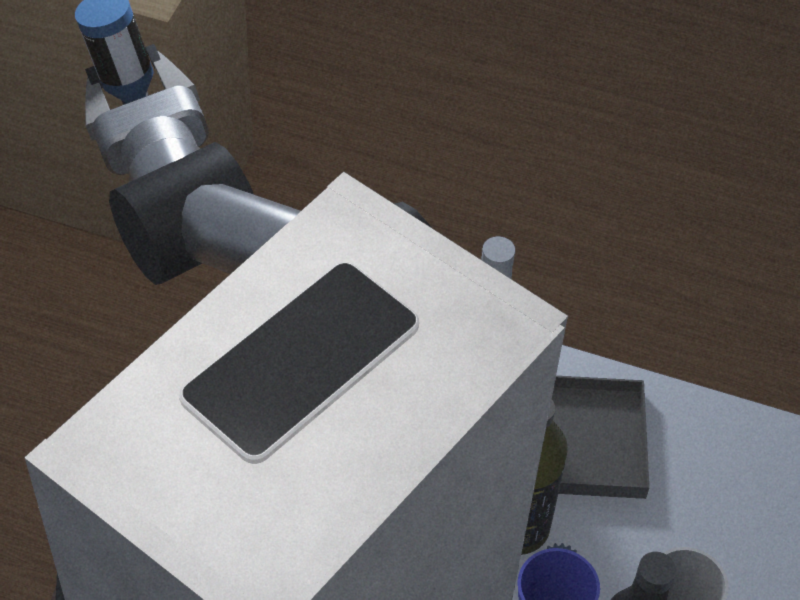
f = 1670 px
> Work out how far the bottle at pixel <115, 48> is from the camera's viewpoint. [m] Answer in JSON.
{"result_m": 1.75}
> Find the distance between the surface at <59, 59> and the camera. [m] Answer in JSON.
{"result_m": 2.67}
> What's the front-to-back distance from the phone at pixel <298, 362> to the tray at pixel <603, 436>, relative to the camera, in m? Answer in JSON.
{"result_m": 0.65}
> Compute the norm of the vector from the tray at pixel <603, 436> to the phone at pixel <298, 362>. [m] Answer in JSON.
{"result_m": 0.71}
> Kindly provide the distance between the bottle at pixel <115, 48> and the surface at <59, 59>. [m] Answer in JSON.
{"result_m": 0.96}
